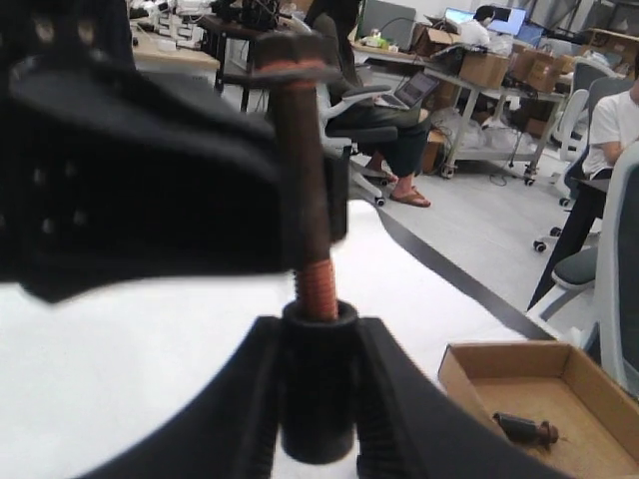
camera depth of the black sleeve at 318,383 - 10.5cm
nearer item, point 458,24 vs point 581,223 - point 581,223
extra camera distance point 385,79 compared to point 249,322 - 294.8cm
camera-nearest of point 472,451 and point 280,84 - point 472,451
